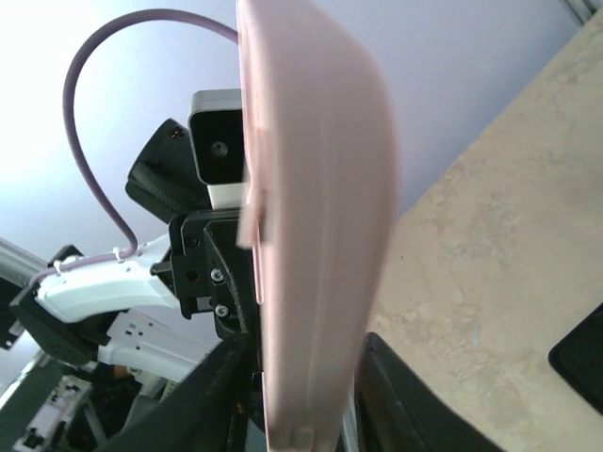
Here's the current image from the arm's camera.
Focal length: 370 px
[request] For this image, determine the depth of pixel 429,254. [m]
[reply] ~0.59 m
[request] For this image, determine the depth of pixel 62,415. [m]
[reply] ~3.19 m
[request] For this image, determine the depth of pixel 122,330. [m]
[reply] ~0.47 m
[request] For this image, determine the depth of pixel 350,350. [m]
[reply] ~0.07 m
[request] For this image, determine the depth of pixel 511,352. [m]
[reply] ~0.39 m
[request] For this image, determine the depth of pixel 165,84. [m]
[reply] ~0.62 m
